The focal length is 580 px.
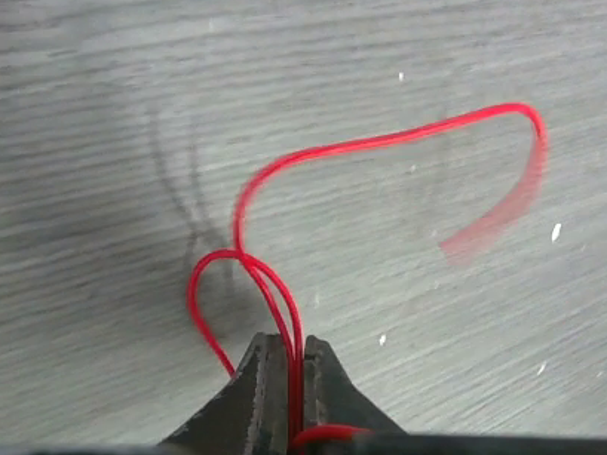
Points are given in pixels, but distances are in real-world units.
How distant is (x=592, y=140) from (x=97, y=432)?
18.3cm

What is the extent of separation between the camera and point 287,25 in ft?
0.436

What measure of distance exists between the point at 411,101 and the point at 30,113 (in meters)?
0.093

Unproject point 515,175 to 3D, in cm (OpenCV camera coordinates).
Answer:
(6.8, -1.6, 18.8)

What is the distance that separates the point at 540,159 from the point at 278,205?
0.322 feet

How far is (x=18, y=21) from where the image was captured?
0.106m

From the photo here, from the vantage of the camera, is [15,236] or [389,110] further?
[389,110]

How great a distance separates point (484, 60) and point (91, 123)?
10.8cm

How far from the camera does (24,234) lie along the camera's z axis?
0.115m

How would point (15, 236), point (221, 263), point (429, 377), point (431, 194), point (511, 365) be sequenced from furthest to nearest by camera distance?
point (511, 365) → point (429, 377) → point (431, 194) → point (221, 263) → point (15, 236)

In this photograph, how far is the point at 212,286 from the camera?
0.141 metres

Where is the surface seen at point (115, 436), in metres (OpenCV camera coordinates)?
(-0.046, 0.051, 0.138)

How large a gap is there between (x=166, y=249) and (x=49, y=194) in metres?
0.028

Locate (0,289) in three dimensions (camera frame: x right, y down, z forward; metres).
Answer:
(-0.061, 0.013, 0.116)

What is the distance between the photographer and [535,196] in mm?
196

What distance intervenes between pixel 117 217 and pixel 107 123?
0.064 ft

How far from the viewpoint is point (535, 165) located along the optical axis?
191 millimetres

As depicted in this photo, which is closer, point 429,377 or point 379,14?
point 379,14

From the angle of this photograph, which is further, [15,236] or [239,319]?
[239,319]

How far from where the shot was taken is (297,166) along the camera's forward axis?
0.144 meters

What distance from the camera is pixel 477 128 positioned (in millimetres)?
173

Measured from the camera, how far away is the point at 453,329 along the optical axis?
195mm

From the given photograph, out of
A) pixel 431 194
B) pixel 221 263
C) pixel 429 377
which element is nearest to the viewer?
pixel 221 263
